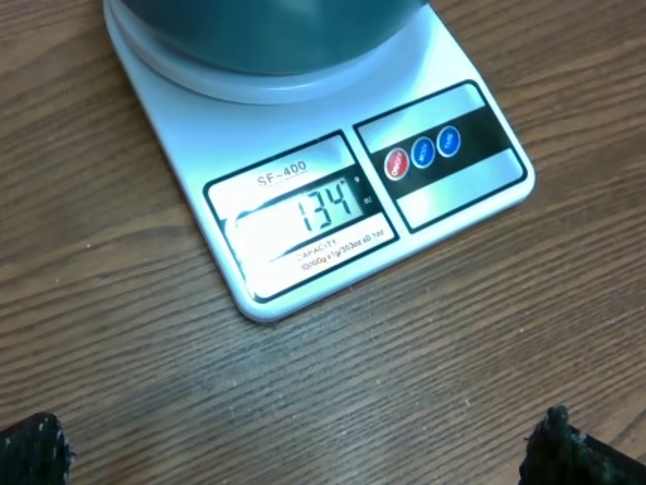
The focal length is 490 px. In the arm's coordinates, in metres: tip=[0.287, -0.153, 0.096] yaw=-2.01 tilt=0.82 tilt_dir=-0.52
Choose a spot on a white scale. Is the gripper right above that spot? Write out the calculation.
White scale: at (341, 163)
Going straight down, the gripper lands at: (279, 447)
Offset right in the picture ~ 0.022 m
Offset up in the picture ~ 0.118 m
Picture right, in the arm's axes = (cos(yaw), sin(yaw)) = (cos(-2.01), sin(-2.01)) = (-0.425, -0.905)
Picture up, in the arm's axes = (-sin(yaw), cos(yaw)) = (0.905, -0.425)
Move = offset right * picture right + offset up * picture up = 0.022 * (-0.425, -0.905) + 0.118 * (0.905, -0.425) = (0.097, -0.070) m
New position = tip + move = (0.287, -0.153) + (0.097, -0.070) = (0.384, -0.223) m
Length of the move = sqrt(0.097**2 + (-0.070)**2) = 0.120 m
Lined up (within 0.02 m)? 0.120 >= 0.02, so no
